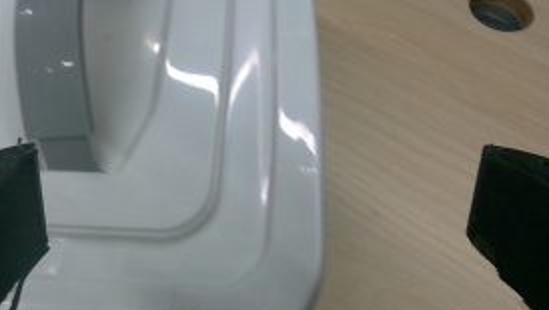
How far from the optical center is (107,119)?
0.150m

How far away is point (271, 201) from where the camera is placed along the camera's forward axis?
14.1cm

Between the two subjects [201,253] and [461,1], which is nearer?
[201,253]

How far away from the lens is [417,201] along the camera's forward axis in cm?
28.1

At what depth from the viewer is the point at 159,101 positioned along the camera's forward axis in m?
0.159

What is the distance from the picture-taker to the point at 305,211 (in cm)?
13.9

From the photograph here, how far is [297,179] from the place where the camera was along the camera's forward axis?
0.143m

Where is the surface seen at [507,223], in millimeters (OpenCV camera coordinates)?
(40, 12, 83)

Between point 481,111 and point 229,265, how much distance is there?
0.249 metres

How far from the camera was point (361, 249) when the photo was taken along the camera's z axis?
266 millimetres

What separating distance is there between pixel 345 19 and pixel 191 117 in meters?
0.241

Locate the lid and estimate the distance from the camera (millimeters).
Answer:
[233,89], 163 millimeters

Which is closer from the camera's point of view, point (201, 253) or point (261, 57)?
point (201, 253)

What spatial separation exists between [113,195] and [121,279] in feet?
0.090

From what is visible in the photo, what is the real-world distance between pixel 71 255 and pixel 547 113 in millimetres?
322

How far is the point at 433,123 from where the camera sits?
30.9 cm

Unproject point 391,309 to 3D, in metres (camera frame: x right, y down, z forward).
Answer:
(0.062, 0.083, 0.253)

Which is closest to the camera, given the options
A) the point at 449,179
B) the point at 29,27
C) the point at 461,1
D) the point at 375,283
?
the point at 29,27
